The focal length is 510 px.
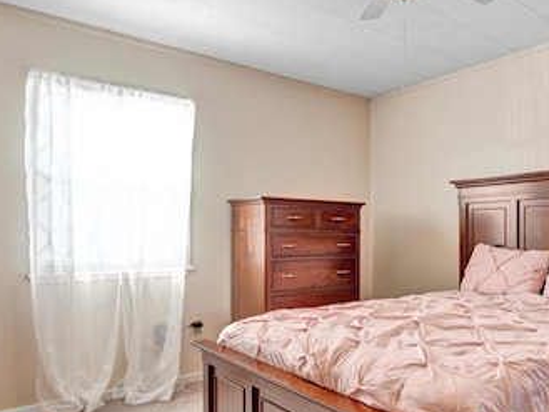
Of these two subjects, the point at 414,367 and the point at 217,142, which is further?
the point at 217,142

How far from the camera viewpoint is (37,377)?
11.6ft

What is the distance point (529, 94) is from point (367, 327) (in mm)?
2600

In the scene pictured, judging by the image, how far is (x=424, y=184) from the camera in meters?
4.72

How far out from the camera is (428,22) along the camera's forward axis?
345 centimetres

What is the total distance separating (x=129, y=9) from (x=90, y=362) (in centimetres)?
236

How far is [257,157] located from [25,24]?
6.06 feet

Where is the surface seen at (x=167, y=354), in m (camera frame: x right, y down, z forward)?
(-0.77, 1.12, 3.92)

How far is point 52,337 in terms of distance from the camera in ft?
11.7

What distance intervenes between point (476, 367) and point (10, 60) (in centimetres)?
341

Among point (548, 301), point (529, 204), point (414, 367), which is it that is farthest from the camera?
point (529, 204)

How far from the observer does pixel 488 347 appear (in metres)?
1.88

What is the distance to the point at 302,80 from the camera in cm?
491

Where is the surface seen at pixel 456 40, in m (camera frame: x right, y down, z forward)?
(1.37, -1.23, 3.73)

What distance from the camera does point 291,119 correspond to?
484cm

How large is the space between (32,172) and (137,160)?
67 cm

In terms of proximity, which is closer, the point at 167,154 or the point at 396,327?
the point at 396,327

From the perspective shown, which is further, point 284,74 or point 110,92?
point 284,74

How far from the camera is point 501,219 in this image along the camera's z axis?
383 centimetres

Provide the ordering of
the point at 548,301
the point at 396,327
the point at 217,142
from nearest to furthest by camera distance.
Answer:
1. the point at 396,327
2. the point at 548,301
3. the point at 217,142

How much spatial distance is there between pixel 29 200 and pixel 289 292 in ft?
6.03

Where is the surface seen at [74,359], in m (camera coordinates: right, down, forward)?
(-1.30, 1.04, 3.62)

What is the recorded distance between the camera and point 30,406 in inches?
141
